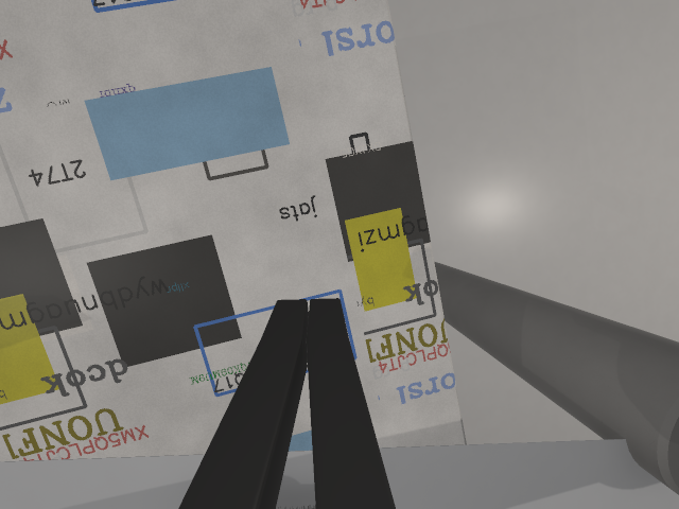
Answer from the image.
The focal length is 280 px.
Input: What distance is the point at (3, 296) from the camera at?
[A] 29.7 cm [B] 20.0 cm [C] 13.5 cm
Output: C
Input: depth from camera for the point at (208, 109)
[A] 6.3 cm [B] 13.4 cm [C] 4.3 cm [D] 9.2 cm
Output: B
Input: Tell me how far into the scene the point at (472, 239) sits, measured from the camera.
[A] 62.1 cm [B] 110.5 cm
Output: B
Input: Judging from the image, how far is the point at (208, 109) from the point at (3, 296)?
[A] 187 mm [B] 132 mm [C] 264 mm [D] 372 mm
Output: B
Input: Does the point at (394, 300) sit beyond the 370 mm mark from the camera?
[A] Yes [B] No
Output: B
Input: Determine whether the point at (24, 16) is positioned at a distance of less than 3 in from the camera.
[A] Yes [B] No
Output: B
